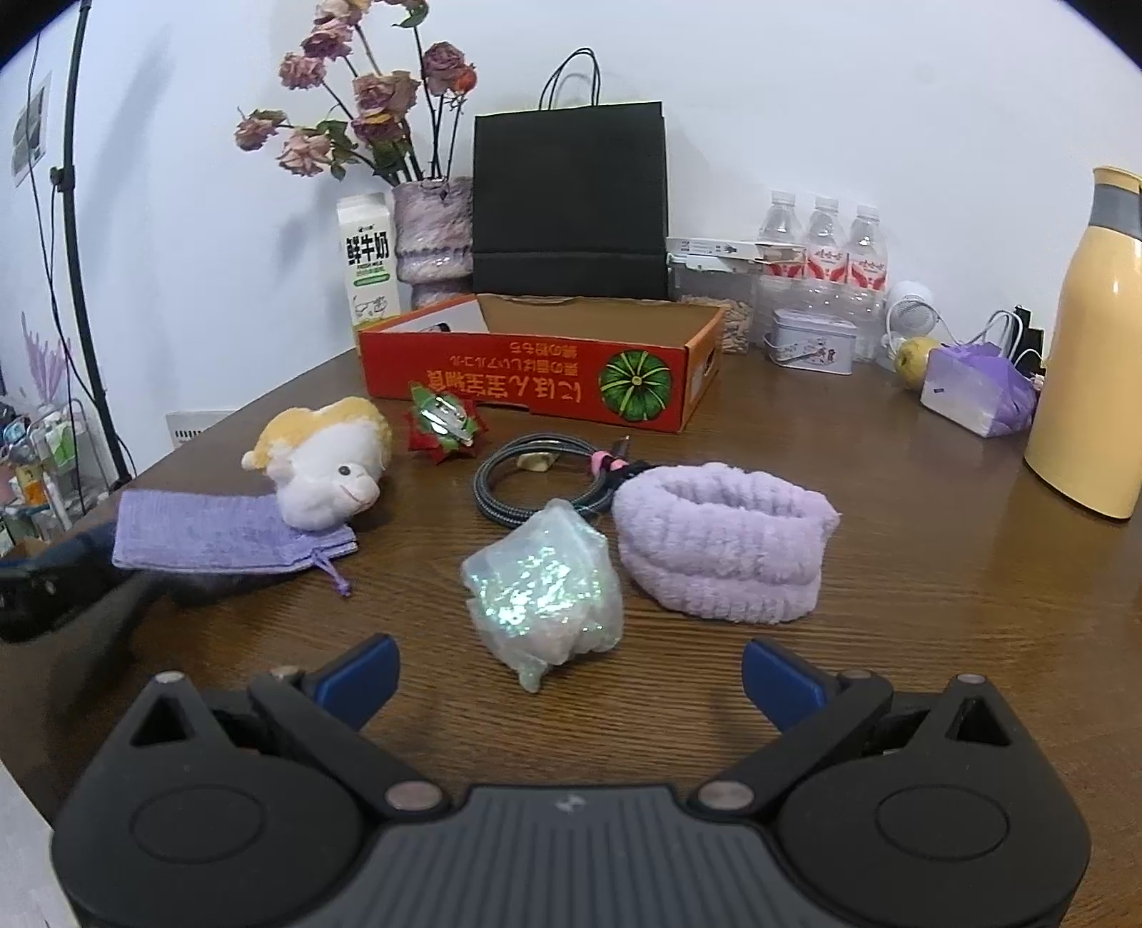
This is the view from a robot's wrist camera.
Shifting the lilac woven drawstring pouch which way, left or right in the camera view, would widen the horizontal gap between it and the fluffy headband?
Left.
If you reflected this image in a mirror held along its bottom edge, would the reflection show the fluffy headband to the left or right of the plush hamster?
Right.
